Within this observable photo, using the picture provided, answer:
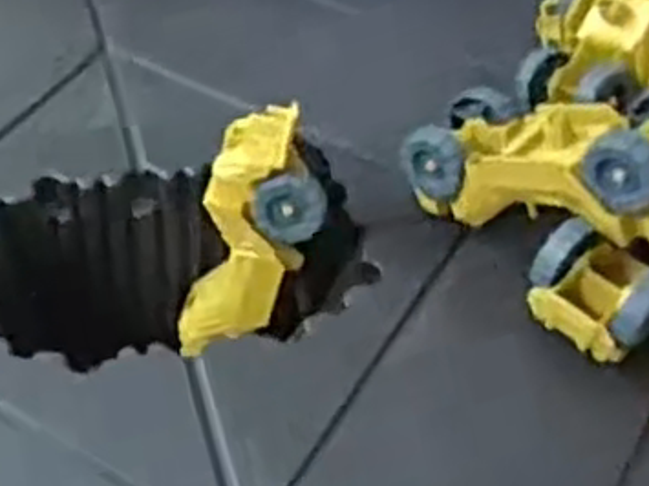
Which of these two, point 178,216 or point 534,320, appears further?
point 178,216

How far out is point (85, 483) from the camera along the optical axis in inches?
19.97

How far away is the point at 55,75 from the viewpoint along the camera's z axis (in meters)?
0.697

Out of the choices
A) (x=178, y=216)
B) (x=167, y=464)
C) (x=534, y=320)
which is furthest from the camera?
(x=178, y=216)

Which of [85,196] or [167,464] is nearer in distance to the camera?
[167,464]

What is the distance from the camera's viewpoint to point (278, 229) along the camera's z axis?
606mm

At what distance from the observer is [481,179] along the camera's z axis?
0.620 m

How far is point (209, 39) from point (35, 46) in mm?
112

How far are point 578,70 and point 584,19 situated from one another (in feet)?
0.120

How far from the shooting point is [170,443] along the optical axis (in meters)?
0.531

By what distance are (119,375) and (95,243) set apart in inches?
4.87

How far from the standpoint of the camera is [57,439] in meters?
0.519

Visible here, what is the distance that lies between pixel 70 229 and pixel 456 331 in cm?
22.6

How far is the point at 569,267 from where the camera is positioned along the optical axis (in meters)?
0.574

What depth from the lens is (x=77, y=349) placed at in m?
0.659

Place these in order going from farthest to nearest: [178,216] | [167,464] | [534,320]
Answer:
[178,216] → [534,320] → [167,464]

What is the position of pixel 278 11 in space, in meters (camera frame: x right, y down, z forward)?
(-0.032, -0.153, 0.765)

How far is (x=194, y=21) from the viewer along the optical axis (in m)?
0.750

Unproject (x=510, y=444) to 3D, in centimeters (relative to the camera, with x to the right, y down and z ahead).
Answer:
(8.9, 9.8, 55.8)

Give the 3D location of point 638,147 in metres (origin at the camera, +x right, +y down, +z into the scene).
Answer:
(0.141, -0.043, 0.541)

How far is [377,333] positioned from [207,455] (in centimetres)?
11.5

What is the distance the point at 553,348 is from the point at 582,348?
0.015 meters

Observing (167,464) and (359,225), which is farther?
(359,225)
